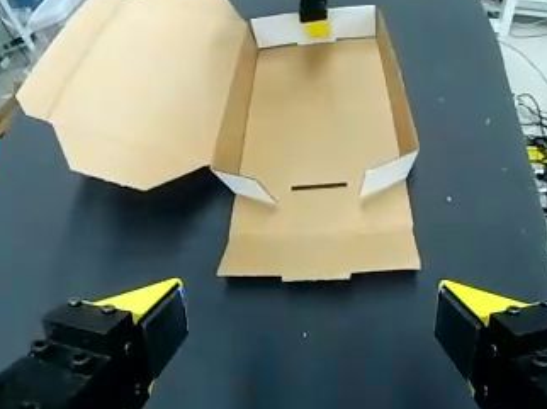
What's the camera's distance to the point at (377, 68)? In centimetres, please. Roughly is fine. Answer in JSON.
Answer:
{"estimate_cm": 32}
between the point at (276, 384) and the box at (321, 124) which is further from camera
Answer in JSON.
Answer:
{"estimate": "box at (321, 124)"}
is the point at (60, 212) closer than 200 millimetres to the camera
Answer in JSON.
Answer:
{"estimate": false}
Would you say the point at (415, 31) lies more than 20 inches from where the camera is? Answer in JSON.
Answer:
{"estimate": false}
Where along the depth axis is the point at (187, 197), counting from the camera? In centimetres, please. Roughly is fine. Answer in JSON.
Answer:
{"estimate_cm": 30}
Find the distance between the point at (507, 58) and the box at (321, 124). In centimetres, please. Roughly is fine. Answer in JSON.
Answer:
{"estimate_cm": 144}
